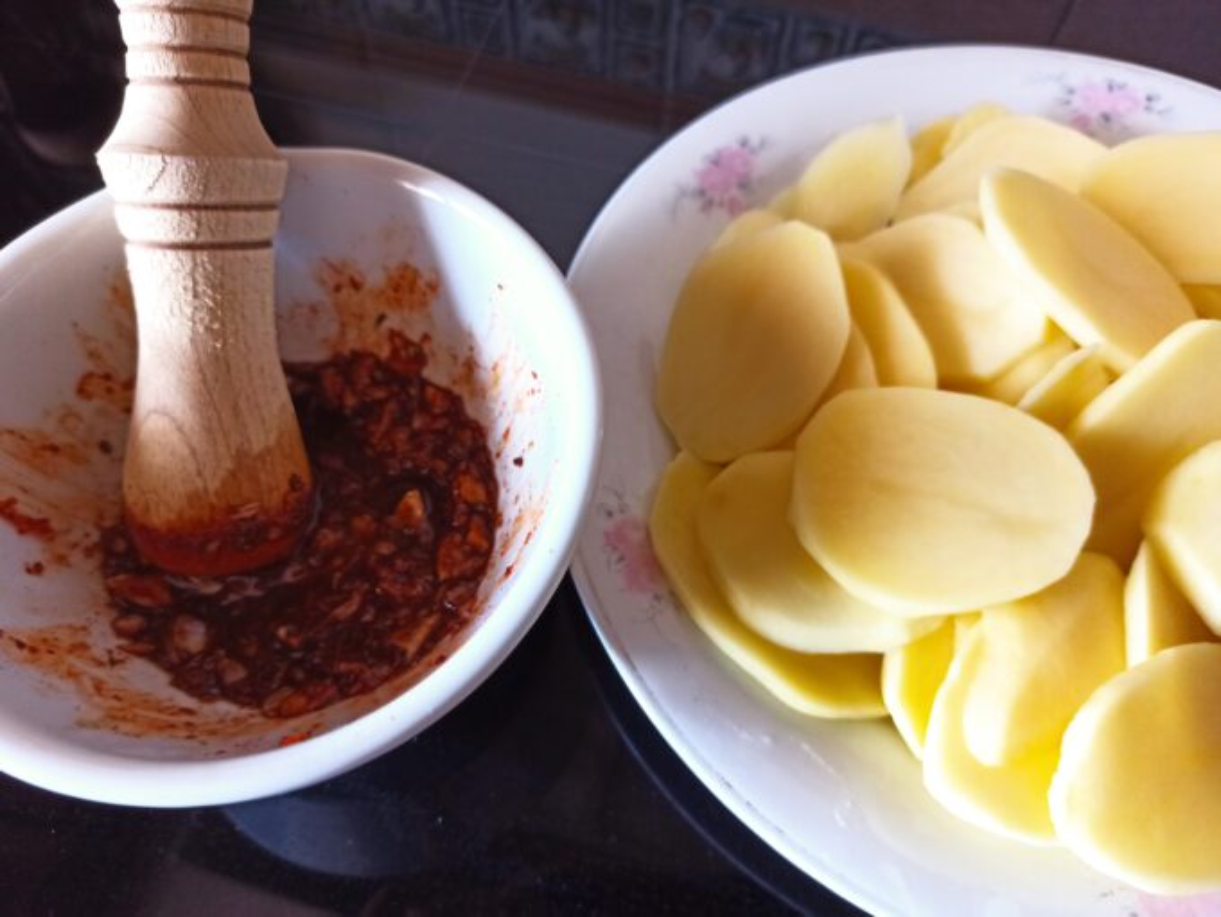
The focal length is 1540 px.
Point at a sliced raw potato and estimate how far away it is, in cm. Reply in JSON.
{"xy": [936, 499], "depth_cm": 36.3}
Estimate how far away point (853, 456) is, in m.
0.368
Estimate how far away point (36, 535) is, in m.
0.361
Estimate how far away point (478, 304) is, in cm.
38.7
